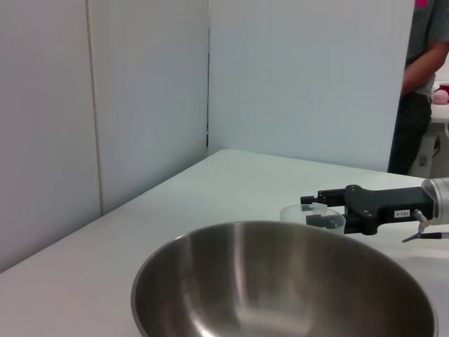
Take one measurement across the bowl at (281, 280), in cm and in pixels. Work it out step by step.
Actual size ≈ 21.2 cm
Edges: (135, 279), (414, 279)
Apparent size = 414 - 135 = 279 px
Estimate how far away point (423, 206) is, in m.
0.490
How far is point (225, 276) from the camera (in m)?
0.411
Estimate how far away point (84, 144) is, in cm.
59.0
